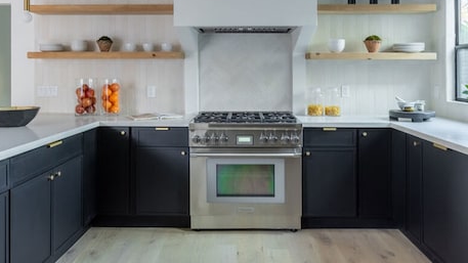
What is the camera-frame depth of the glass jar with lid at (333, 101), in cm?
385.5
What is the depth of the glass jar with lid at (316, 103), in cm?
380.3
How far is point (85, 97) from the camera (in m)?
3.732
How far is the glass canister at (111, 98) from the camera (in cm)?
370.5
